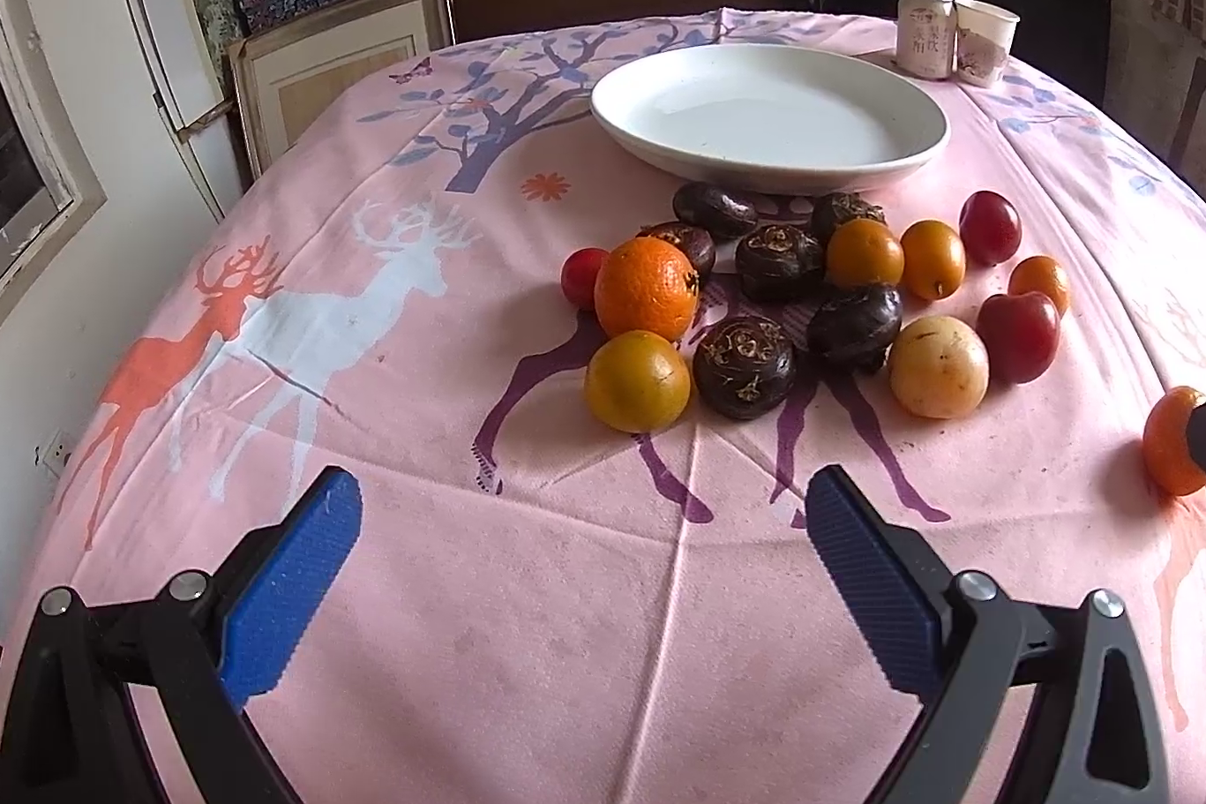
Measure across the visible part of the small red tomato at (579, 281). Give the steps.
True span ≈ 2.6 cm
Opposite edges: (573, 305), (588, 248)
Apparent span = √((588 − 573)² + (305 − 248)²) = 59 px
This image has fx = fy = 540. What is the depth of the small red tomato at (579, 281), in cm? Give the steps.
Distance = focal length × true span ÷ apparent span = 540 × 2.6 ÷ 59 = 23.8 cm
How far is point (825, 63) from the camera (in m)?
0.401
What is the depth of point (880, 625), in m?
0.070
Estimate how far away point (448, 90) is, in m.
0.537
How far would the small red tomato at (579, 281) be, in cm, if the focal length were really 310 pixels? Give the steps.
Distance = focal length × true span ÷ apparent span = 310 × 2.6 ÷ 59 = 13.7 cm
